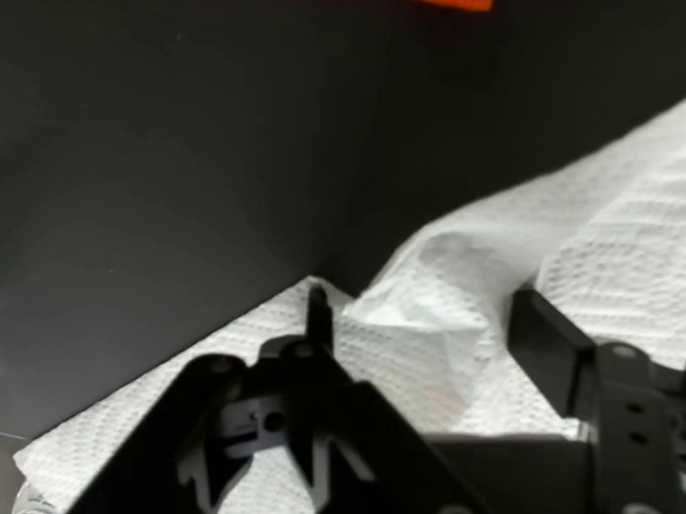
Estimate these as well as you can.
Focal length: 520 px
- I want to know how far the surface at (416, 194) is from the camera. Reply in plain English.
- Looks like 144 mm.
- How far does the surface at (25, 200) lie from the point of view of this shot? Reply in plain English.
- I'd estimate 147 mm.
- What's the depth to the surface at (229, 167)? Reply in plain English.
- The depth is 142 mm.
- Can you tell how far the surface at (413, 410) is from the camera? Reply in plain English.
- 173 mm from the camera.
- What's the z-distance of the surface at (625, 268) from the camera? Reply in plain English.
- That's 152 mm.
